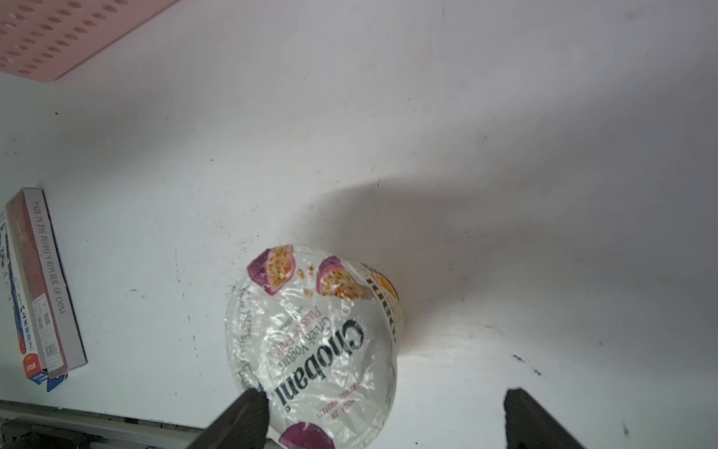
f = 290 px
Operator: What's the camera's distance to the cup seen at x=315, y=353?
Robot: 13.4 centimeters
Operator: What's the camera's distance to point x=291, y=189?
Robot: 20.5 centimeters
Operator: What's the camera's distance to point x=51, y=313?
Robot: 32.4 centimeters
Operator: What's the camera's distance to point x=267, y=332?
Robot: 14.6 centimeters
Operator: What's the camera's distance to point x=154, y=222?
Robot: 27.1 centimeters
